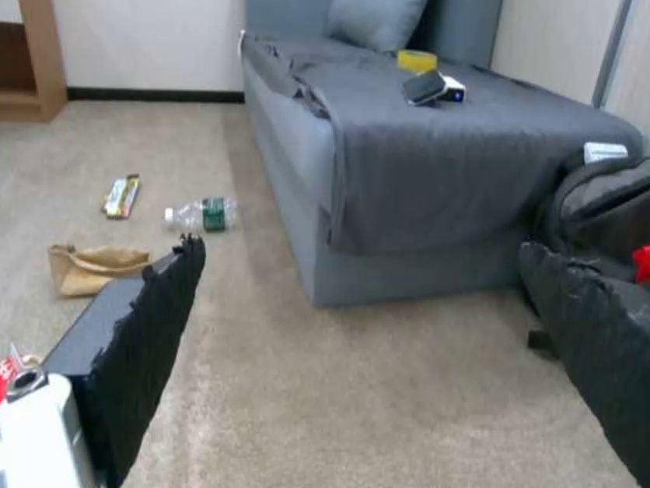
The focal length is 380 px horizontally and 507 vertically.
1. Which is farther out, the surface at (452, 25) or the surface at (361, 64)?
The surface at (452, 25).
2. depth from camera for the surface at (62, 181)
About 1138 mm.
3. Between the surface at (148, 6) and the surface at (535, 216), what's closest to the camera?
The surface at (535, 216).
4. For the log: distance between the surface at (452, 25) and the surface at (148, 6)?
About 1361 mm.
5. Judging from the image, how far is the surface at (61, 187) from the surface at (183, 391)?
About 787 mm.
6. Now determine: the surface at (183, 391) or the surface at (61, 187), which is farther from the camera?
The surface at (61, 187).
